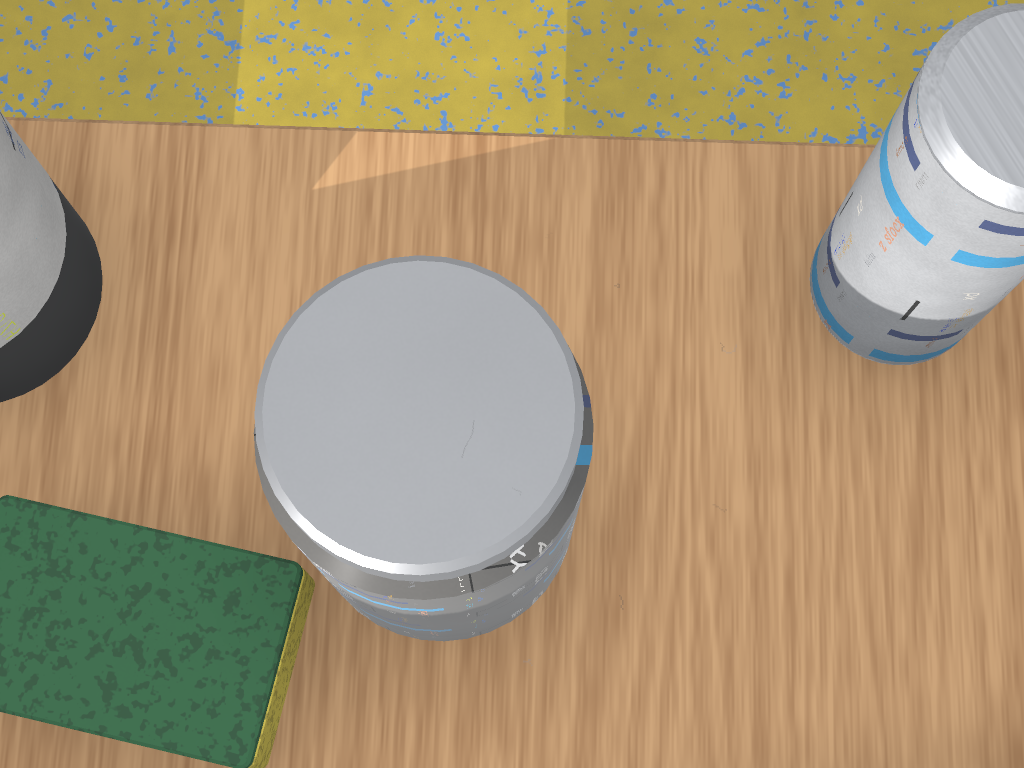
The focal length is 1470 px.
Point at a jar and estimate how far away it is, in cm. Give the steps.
Pixel: (426, 443)
Opposite edges: (256, 401), (583, 488)
Size in pixels = √((583 − 256)² + (488 − 401)²) = 338 px
Actual size ≈ 7.6 cm
Distance from the camera = focal length × actual size ÷ size in pixels = 1470 × 7.6 ÷ 338 = 33.1 cm
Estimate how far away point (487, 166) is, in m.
0.475
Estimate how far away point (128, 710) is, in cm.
39.8
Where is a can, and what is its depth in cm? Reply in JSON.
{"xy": [934, 204], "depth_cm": 35.0}
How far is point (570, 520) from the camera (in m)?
0.347
